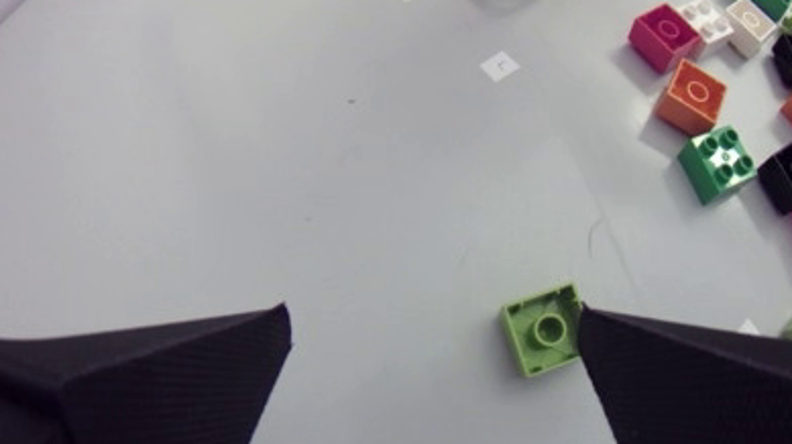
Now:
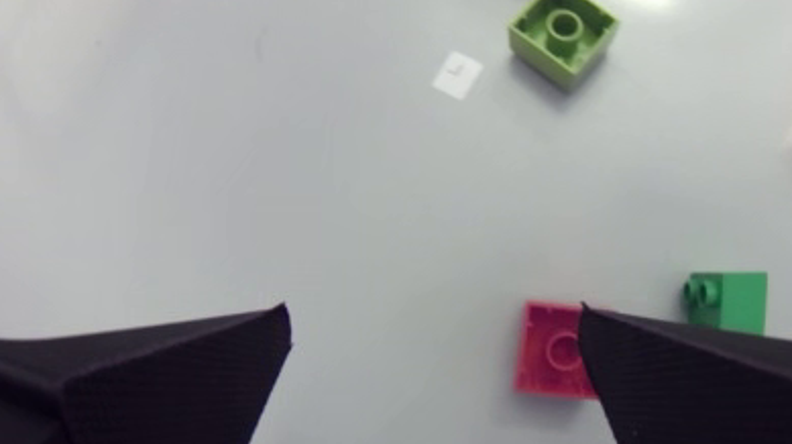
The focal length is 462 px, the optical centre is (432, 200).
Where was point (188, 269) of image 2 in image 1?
[448, 441]
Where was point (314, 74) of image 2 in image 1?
[641, 294]
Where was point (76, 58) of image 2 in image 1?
[308, 98]
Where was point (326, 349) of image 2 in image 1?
out of view
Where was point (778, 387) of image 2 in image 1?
on the gripper
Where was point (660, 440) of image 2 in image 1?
on the gripper
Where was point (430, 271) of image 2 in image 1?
out of view
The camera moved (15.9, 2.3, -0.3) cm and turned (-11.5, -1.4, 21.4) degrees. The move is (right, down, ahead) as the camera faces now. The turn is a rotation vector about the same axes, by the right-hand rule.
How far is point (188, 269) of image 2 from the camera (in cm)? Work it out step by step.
Match in image 1: (448, 441)
Lens distortion: too large to triangulate
Depth: about 19.8 cm
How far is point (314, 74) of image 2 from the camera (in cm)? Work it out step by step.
Match in image 1: (641, 294)
Lens distortion: too large to triangulate
Depth: about 19.9 cm
